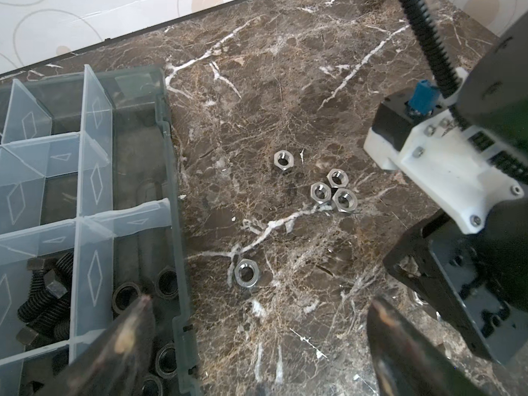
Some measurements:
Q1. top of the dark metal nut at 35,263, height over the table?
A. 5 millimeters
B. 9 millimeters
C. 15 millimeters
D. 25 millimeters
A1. D

